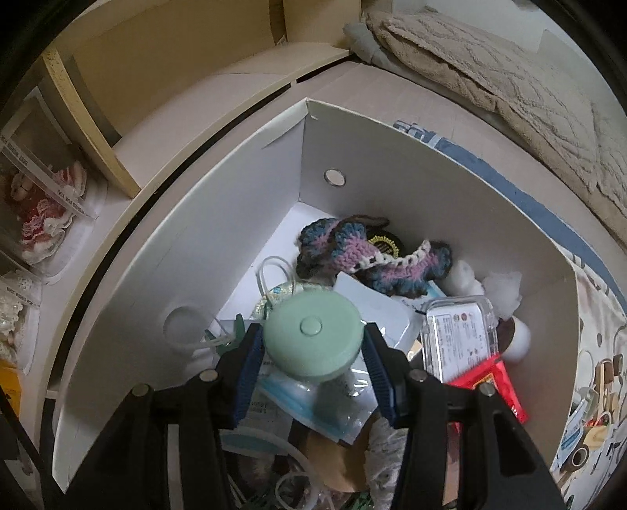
<question>the label or the round mint-green case nearer to camera
Return JSON.</question>
<answer>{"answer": "round mint-green case"}</answer>
<question>Could you check which is nearer to the camera, the bagged blue face mask or the white box? Return JSON.</question>
<answer>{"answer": "bagged blue face mask"}</answer>
<question>need width of the round mint-green case
I need it in inches. Return JSON.</question>
<answer>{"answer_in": 1.8}</answer>
